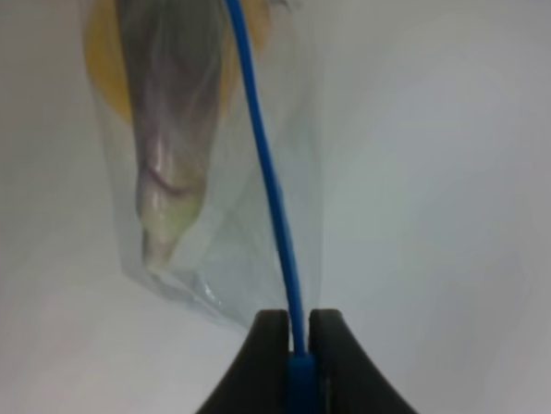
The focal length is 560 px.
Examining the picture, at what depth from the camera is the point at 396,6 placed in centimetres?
37.5

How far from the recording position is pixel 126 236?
346mm

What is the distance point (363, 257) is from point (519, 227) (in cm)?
12.9

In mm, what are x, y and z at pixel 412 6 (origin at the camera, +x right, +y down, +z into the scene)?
(92, -134, 379)

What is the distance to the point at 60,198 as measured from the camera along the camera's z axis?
33.7cm

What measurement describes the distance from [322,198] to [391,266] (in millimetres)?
72

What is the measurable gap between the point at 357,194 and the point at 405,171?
0.127ft

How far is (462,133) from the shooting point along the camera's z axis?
40.0cm

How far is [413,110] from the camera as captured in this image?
0.387m

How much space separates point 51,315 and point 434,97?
0.933ft

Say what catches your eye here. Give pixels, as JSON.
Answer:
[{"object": "strip", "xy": [264, 174]}]

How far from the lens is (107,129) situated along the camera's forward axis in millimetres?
336

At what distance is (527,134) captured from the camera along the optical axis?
41.8 centimetres

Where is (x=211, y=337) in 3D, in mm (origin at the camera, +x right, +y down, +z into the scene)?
(-41, 84, 365)

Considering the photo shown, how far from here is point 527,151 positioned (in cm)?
42.0
